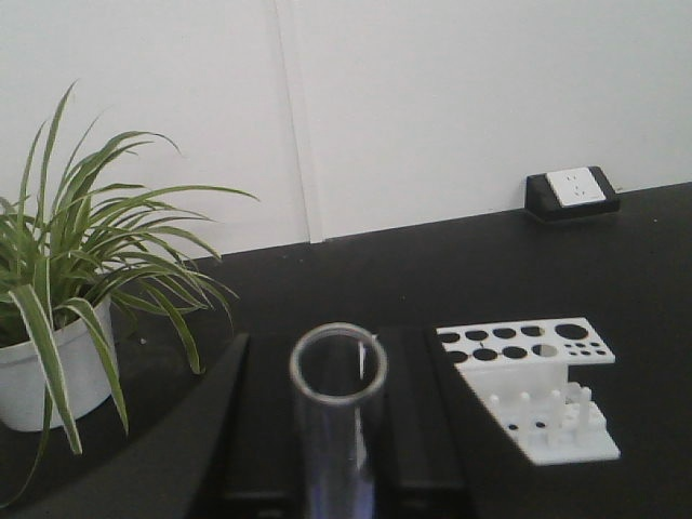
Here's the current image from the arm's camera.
how far away is the spot at (x=500, y=240) from the camera in this shot
Give it in cm. Roughly is fine. Answer in a sentence. That's 97 centimeters.
distance from the spot at (x=364, y=90) to the spot at (x=500, y=240) (cm)? Roughly is fine. Tell me briefly. Best guess: 37 centimeters.
What's the as-the-crow-flies distance from the spot at (x=483, y=241) to the spot at (x=665, y=220) (cm)? Roughly is fine. Tell me briefly. About 32 centimeters apart.
What's the depth of the spot at (x=664, y=182) in this frame (cm)? Roughly is fine. Tell me briefly. Looks like 112 centimeters.
Which has the lower depth value, the spot at (x=505, y=171) or the spot at (x=596, y=474)? Answer in a sentence. It's the spot at (x=596, y=474).
